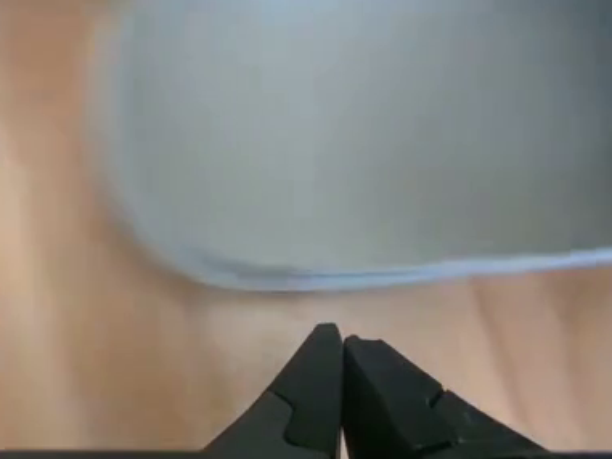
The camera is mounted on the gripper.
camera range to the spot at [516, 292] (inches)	6.1
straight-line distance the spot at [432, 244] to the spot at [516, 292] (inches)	1.4
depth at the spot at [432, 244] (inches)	5.4
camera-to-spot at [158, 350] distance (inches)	4.9
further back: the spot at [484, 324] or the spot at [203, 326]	spot at [484, 324]
